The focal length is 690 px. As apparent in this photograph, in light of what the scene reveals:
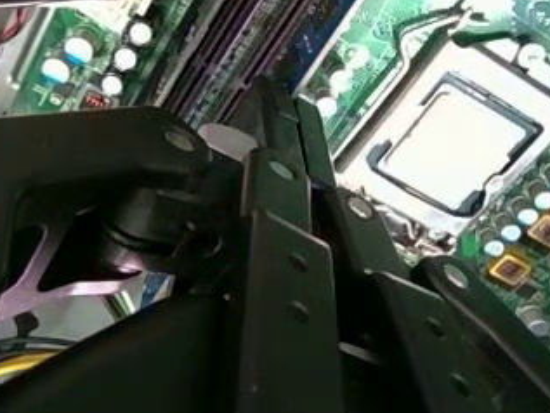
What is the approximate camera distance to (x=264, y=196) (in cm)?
10.9

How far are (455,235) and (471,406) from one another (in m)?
0.145

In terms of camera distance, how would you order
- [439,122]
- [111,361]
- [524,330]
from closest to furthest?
[111,361] → [524,330] → [439,122]

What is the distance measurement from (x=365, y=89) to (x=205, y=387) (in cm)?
14.0

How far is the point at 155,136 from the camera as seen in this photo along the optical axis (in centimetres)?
11.1

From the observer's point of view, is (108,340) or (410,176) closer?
(108,340)

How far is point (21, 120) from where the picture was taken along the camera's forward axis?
0.096 m

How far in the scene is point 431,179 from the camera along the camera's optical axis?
212mm

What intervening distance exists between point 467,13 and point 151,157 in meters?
0.117

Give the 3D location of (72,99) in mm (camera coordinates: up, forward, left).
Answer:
(32, 202, 61)

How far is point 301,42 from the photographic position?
18.8cm

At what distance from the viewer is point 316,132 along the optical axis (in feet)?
0.501

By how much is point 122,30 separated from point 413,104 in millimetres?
85

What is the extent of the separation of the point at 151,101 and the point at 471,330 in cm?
10.8

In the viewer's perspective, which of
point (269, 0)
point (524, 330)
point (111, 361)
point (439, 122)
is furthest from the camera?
point (439, 122)

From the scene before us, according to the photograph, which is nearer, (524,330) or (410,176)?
(524,330)

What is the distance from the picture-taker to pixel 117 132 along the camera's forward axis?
0.349ft

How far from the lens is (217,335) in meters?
0.083

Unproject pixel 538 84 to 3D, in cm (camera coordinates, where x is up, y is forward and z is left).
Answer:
(3.4, 19.6, -7.4)

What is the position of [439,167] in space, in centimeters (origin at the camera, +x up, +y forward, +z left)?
(1.2, 20.9, -4.9)

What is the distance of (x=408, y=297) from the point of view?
100mm

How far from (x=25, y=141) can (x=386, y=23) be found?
0.124 metres

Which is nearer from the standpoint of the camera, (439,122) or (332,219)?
(332,219)
